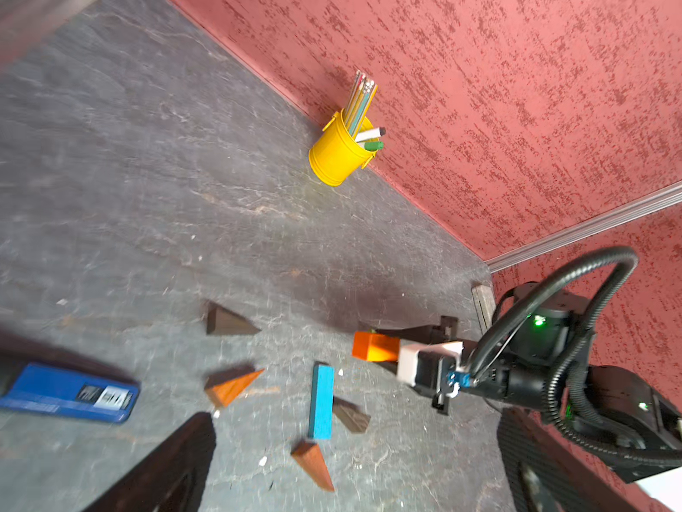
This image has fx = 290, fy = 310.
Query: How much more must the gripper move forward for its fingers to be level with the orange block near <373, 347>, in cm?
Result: approx. 21.1 cm
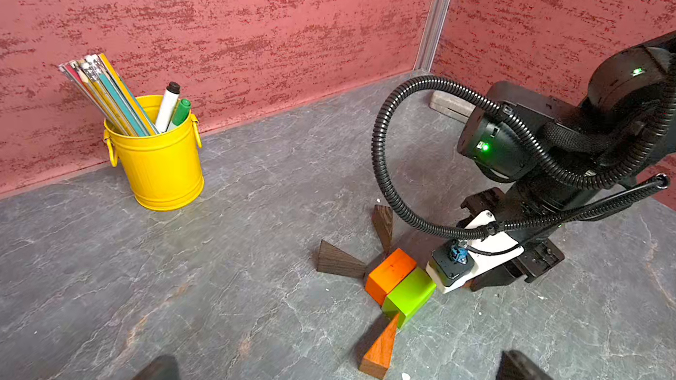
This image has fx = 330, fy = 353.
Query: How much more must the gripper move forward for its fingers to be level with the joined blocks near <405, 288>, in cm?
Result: approx. 22.2 cm
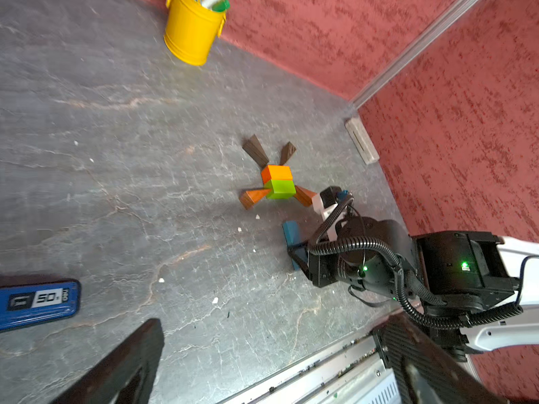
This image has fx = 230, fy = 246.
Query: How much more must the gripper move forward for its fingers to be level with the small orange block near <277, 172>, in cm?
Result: approx. 38.7 cm
